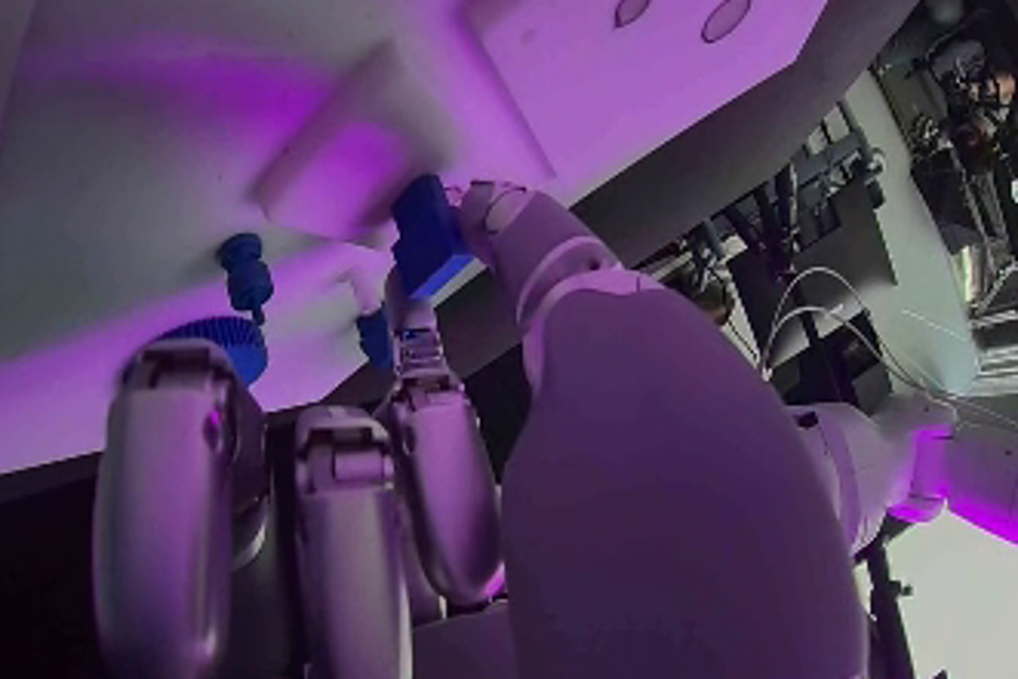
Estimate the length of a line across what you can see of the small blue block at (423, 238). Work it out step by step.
Real size: about 2.8 cm
Edges: (405, 192), (442, 283)
Apparent size = sqrt((442 - 405)^2 + (283 - 192)^2) = 98 px
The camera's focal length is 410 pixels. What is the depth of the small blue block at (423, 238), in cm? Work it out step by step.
Depth = focal length * real size / apparent size = 410 * 2.8 / 98 = 11.7 cm
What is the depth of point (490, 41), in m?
0.087
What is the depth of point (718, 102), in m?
0.196
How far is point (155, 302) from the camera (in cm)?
10.2
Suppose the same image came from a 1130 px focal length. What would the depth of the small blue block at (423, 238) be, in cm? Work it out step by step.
Depth = focal length * real size / apparent size = 1130 * 2.8 / 98 = 32.3 cm
